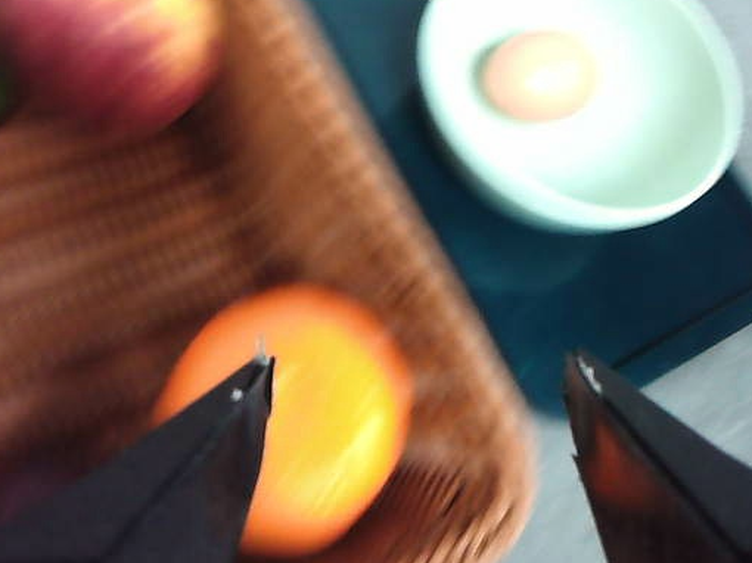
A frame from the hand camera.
Looking at a transparency of this image from the side where it reads correctly, is the egg at pixel [540, 74] to the right or left?
right
Which side of the red-yellow apple, right or left, should a spoon go if it must sit between the red-yellow apple and the orange at pixel [336, 431] in the picture?
right
After exchanging the positions of the egg at pixel [540, 74] and the orange at pixel [336, 431], would the camera see the orange at pixel [336, 431] as the nearer of the two?
no
To help someone find the red-yellow apple, should I tell them to look left of the egg at pixel [540, 74] in the image?
yes
